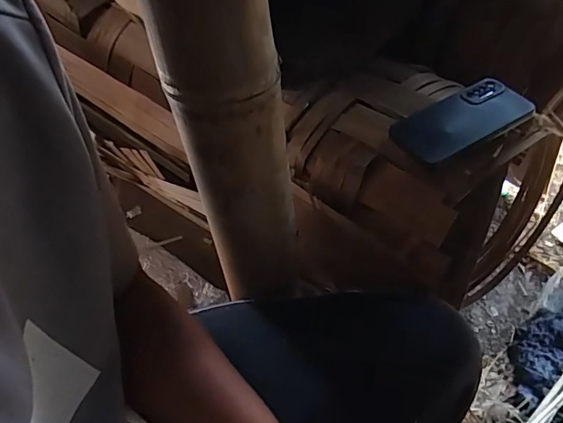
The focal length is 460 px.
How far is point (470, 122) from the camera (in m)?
0.502
